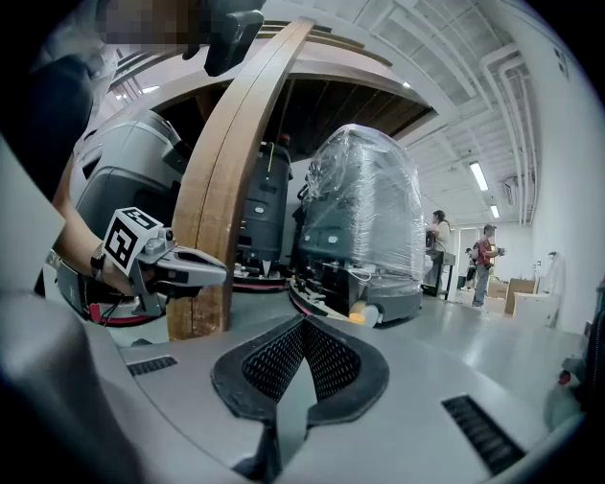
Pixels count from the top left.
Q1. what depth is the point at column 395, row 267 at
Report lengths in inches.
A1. ~22.9 inches

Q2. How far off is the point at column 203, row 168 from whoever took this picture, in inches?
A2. ~11.8 inches

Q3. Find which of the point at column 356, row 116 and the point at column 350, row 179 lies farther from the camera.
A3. the point at column 356, row 116

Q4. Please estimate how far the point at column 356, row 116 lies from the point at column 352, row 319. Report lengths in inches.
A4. ~71.4 inches

